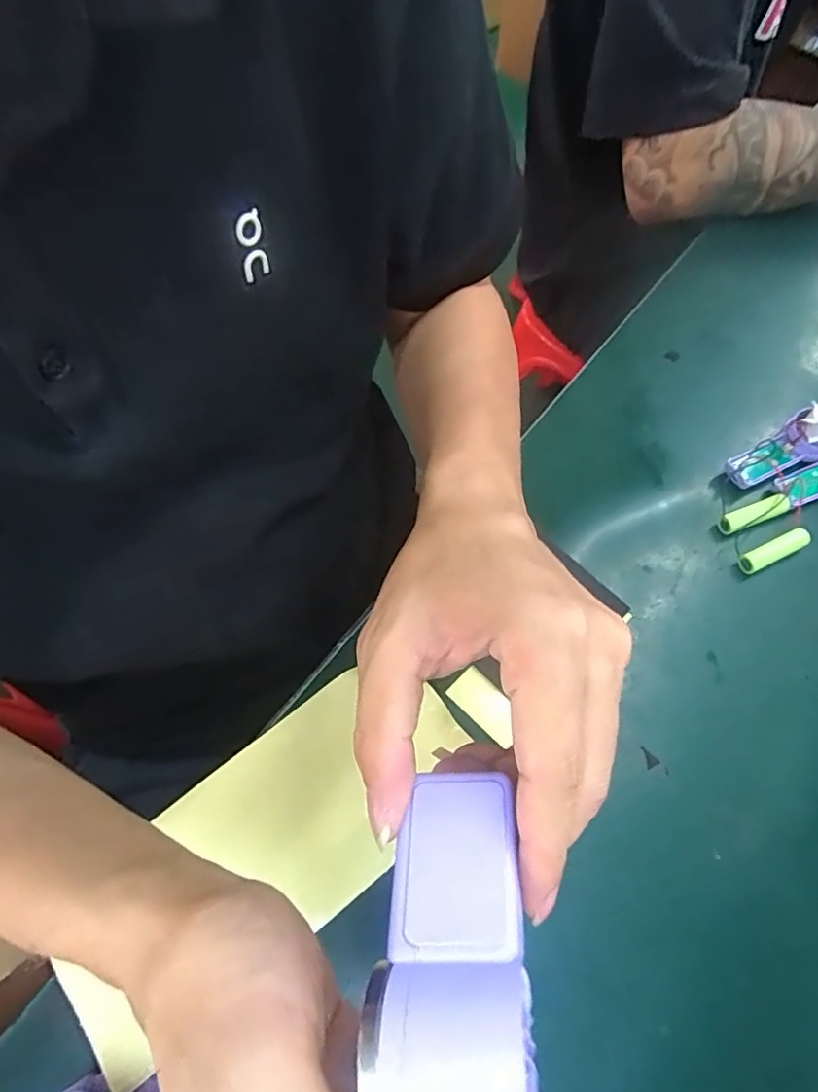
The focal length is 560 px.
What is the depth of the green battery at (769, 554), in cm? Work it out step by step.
Endpoints: (738, 568), (810, 533)
Real size ≈ 5.6 cm
Size in pixels = √((810 − 738)² + (568 − 533)²) = 80 px
Distance = focal length × real size / size in pixels = 560 × 5.6 / 80 = 39.2 cm
